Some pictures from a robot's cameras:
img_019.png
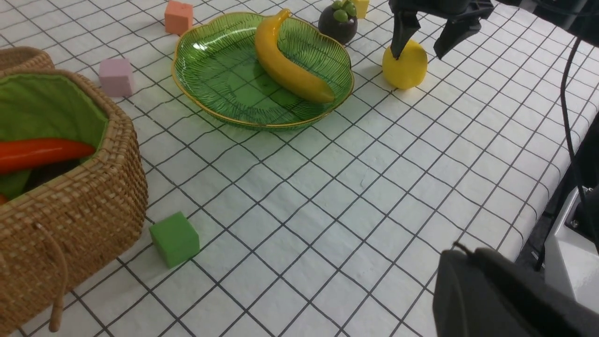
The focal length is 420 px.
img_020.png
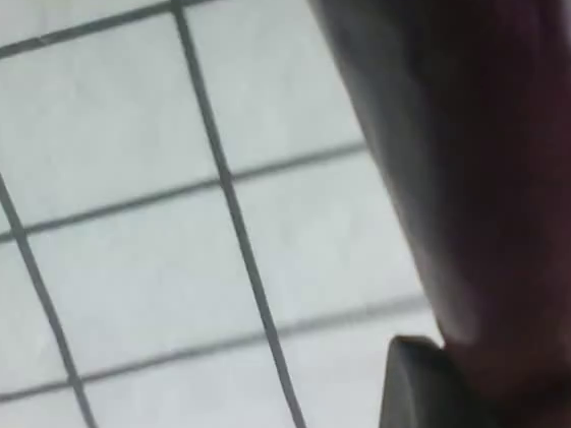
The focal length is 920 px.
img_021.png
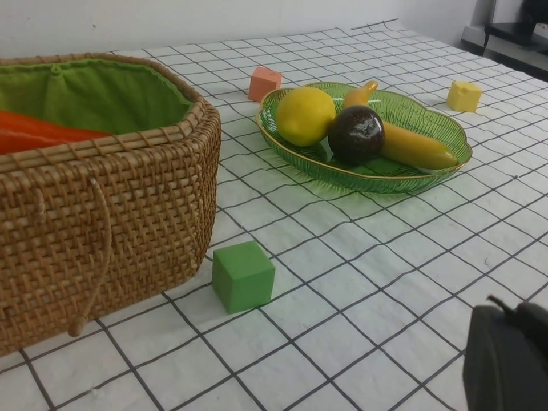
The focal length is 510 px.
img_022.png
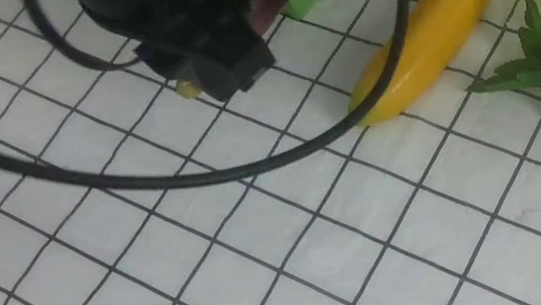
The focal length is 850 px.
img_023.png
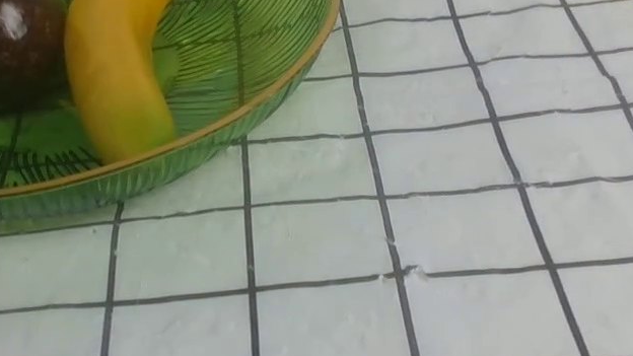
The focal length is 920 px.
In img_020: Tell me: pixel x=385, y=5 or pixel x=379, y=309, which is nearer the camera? Pixel x=385, y=5.
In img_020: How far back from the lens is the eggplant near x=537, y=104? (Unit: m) 0.077 metres.
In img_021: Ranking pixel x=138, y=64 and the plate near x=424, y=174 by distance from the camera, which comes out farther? The plate near x=424, y=174.
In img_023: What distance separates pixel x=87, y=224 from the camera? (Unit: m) 0.334 metres.
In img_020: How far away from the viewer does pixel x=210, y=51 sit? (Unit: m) 0.186 metres.
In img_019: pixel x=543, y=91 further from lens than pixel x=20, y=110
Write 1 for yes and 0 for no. 1
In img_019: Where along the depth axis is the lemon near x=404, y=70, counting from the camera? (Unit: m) 0.635 metres.
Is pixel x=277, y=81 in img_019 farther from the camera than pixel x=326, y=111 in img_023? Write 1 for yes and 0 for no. 1
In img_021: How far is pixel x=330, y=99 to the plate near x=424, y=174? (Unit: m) 0.138 metres.
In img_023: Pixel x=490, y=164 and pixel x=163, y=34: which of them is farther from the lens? Pixel x=163, y=34.
